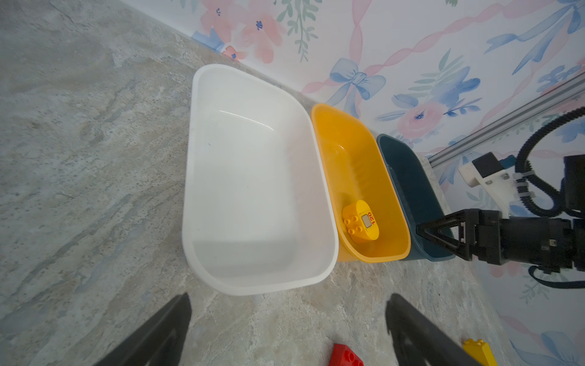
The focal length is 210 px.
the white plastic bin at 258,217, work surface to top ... 6.6 cm
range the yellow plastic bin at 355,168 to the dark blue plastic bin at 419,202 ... 18.3 cm
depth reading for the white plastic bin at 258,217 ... 26.3 cm
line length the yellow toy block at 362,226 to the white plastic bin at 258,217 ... 16.7 cm
